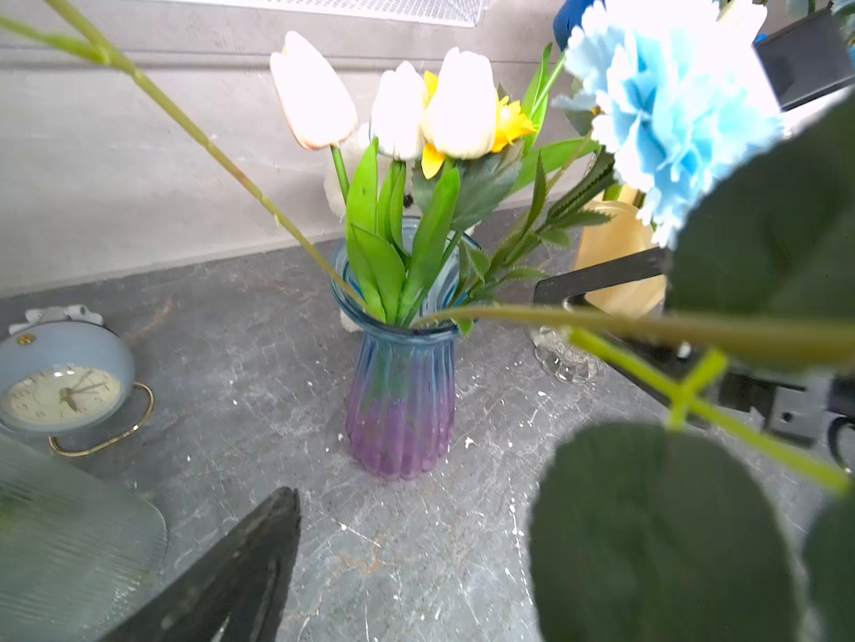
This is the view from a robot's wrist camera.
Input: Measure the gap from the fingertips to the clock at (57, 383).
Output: 374 mm.
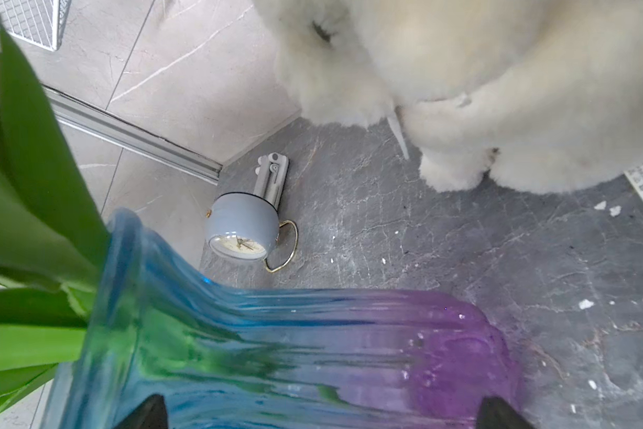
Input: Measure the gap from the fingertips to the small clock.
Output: 344 mm.
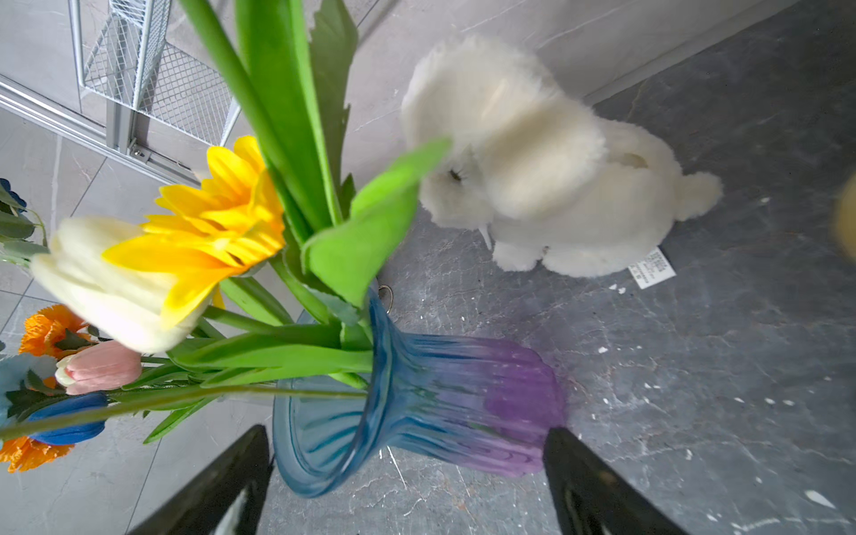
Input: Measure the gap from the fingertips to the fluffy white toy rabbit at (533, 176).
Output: 130 mm.
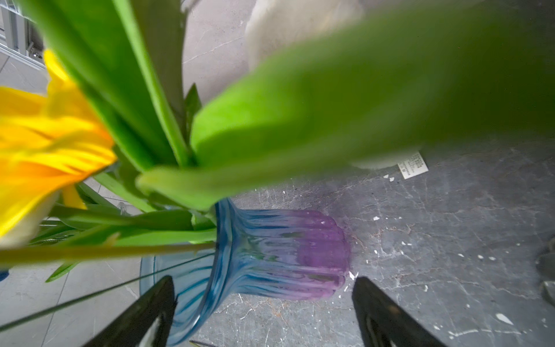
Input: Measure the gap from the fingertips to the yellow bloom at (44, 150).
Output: 95 mm.
